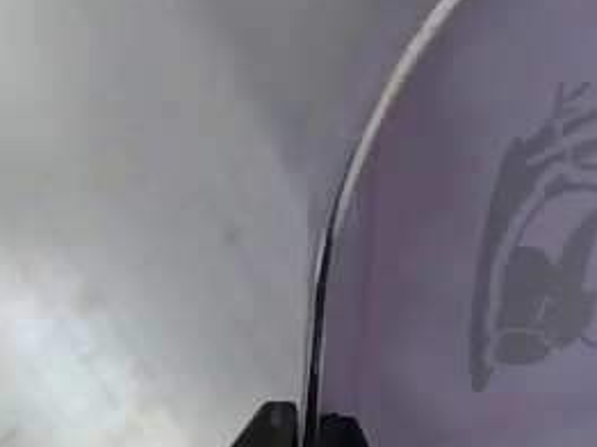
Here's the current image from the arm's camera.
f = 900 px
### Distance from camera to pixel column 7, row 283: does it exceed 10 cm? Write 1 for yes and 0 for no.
1

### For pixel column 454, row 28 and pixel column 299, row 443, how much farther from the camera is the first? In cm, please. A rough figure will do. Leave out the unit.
2

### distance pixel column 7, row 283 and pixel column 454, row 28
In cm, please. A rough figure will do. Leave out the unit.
9

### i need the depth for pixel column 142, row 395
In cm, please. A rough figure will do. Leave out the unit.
19

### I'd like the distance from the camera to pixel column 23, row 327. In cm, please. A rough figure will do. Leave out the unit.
18

